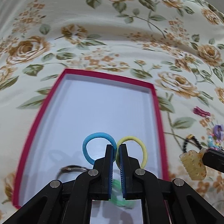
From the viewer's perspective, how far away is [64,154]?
176 millimetres

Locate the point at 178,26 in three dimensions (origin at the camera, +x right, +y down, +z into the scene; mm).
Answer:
(303, -401, 416)

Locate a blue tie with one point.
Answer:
(93, 139)

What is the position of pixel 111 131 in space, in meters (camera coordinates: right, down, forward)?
(-0.001, 0.035, 0.215)

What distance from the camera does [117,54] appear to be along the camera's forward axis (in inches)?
15.21

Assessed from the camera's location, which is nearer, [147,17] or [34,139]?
[34,139]

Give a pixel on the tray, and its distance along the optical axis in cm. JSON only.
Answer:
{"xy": [155, 106], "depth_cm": 24.3}

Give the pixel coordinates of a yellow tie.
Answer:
(139, 143)

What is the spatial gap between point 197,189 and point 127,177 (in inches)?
7.26

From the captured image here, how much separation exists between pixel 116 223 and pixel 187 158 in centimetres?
13.0

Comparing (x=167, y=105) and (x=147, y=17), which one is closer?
(x=167, y=105)

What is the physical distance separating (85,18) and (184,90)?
16.55 inches

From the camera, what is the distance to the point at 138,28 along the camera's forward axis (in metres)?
0.412

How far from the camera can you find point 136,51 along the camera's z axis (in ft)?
1.342

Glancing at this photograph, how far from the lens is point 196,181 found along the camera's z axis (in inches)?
6.36

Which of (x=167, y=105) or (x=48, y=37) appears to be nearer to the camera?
(x=167, y=105)

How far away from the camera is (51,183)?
0.064 meters

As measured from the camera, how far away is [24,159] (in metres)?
0.138

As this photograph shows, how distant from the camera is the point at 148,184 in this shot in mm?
64

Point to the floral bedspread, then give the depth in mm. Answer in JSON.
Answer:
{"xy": [93, 28], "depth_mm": 390}

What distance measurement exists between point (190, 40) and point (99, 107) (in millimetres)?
569
